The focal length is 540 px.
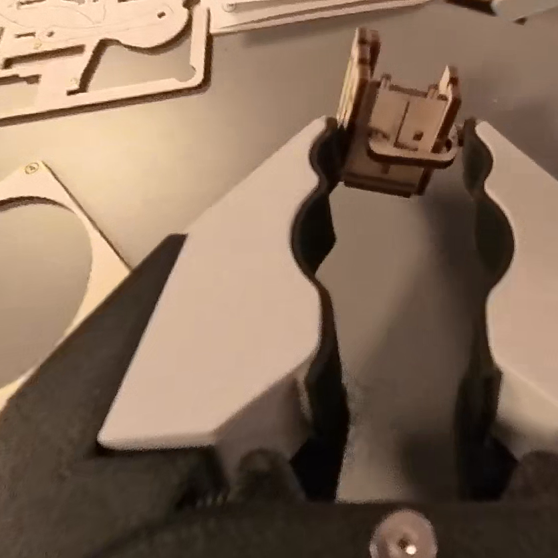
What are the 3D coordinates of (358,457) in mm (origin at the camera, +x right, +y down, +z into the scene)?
(24, 46, 153)

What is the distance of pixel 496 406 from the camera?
0.072 metres

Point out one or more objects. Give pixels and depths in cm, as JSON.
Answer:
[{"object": "small wooden box", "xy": [395, 135], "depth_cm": 12.9}]

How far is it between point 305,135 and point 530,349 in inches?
2.84

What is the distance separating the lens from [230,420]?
0.072 meters

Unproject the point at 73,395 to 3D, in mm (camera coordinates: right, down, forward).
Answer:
(-24, 13, 79)

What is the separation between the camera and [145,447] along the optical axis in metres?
0.072

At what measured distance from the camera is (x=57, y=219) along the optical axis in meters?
0.211

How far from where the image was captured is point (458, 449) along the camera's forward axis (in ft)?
0.475

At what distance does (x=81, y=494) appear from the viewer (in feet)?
0.228

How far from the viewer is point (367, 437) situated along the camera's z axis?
0.154 meters

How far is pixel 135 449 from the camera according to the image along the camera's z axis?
0.073 meters
